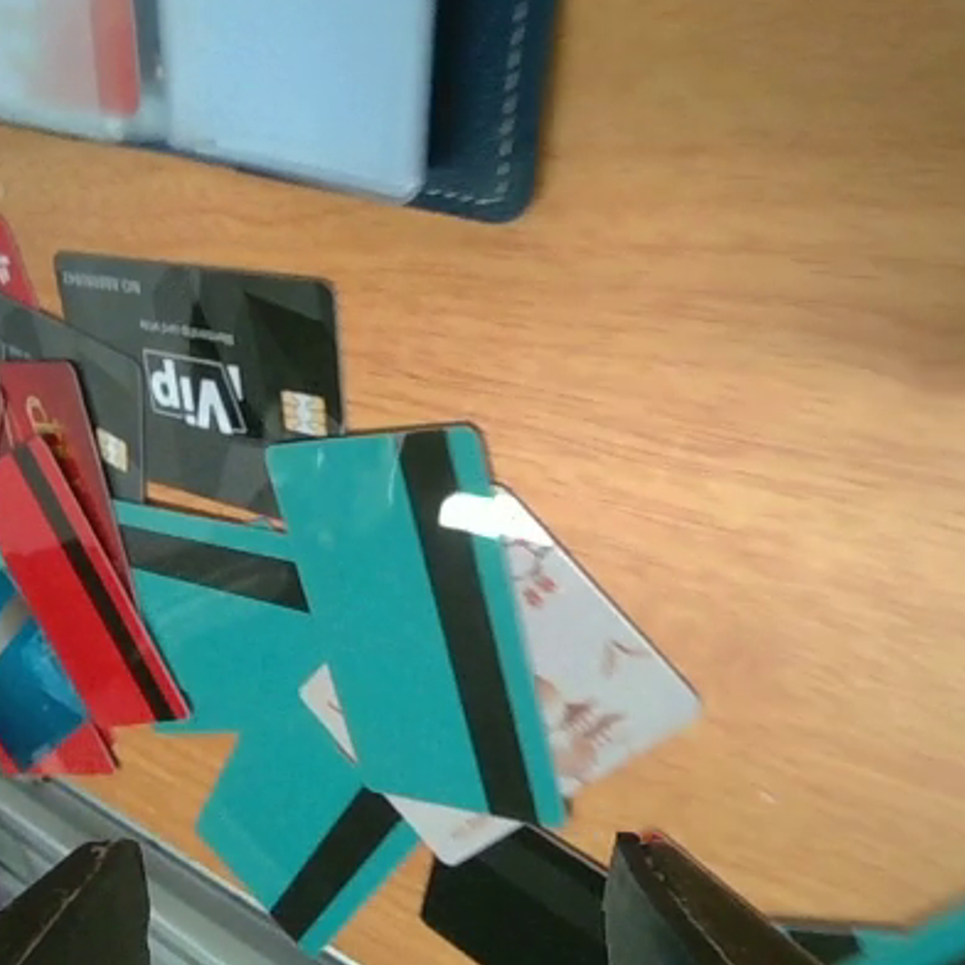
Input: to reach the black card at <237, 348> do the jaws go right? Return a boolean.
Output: False
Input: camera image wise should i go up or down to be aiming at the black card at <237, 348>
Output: Up
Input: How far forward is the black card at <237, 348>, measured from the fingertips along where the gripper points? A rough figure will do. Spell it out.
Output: Thirteen centimetres
